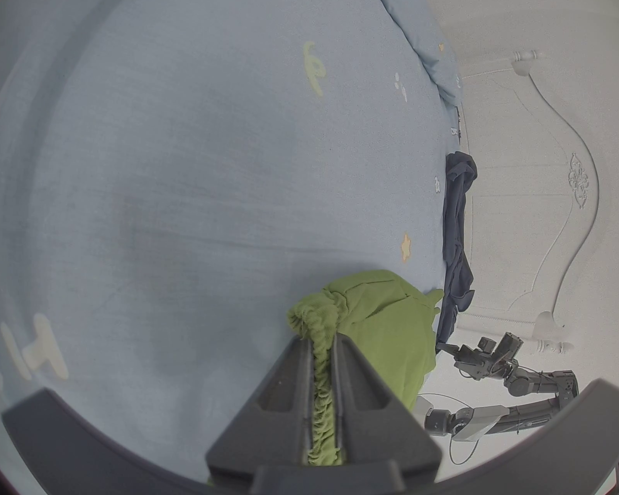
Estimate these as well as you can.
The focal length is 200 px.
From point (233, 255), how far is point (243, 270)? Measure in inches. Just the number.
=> 0.4
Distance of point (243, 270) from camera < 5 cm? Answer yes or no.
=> no
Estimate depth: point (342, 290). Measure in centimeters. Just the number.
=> 12.6
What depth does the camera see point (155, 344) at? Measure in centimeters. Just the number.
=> 7.0
